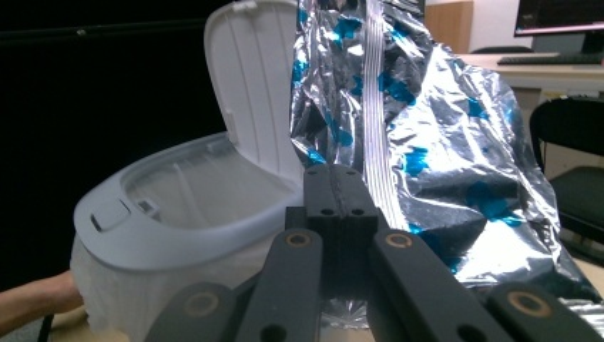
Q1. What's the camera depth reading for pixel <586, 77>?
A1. ~116 centimetres.

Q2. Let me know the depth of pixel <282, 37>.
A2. ~24 centimetres.

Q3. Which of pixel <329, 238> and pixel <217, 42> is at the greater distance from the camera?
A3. Pixel <217, 42>.

